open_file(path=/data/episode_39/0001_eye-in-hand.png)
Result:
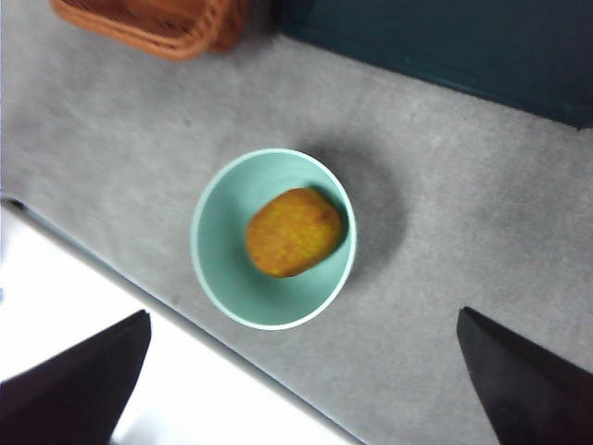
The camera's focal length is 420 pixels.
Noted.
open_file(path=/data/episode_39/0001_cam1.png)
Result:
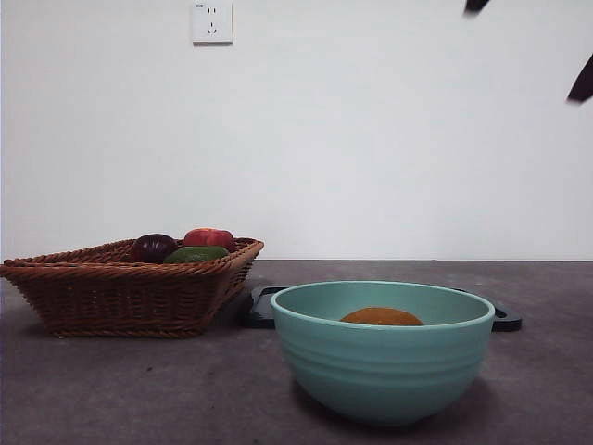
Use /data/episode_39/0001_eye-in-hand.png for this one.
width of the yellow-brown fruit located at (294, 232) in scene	7 cm.
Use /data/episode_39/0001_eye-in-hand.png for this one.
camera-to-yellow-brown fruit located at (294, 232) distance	28 cm.
